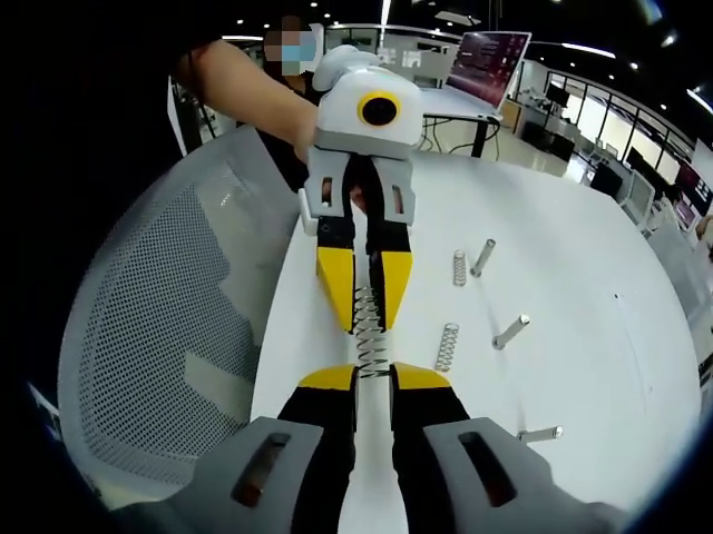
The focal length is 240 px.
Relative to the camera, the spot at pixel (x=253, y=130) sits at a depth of 28.3 cm.
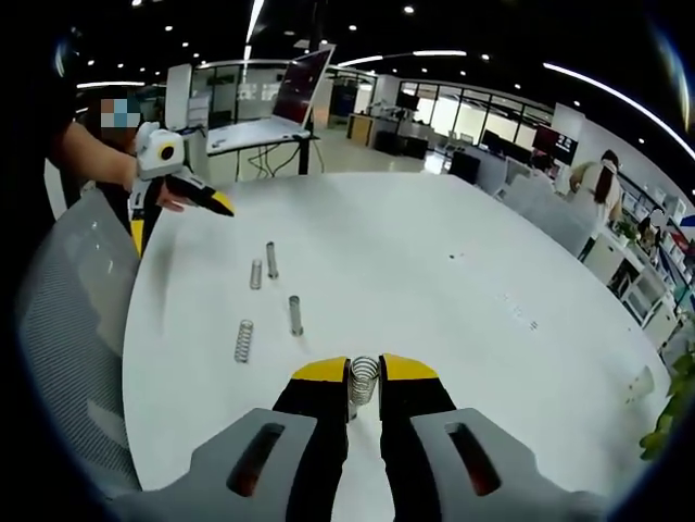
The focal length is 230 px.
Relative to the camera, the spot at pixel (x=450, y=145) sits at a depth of 493.8 cm.
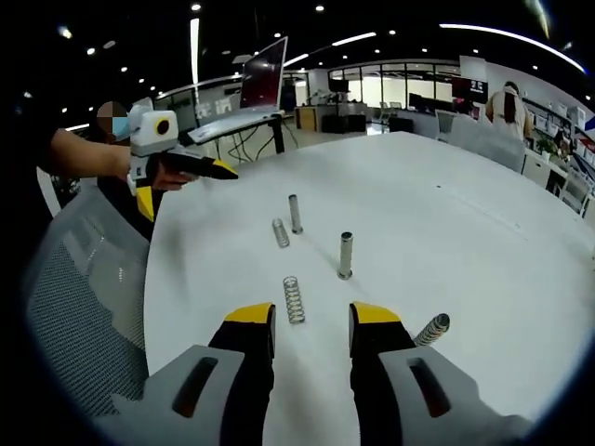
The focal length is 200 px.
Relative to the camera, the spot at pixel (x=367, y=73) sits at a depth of 466.7 cm.
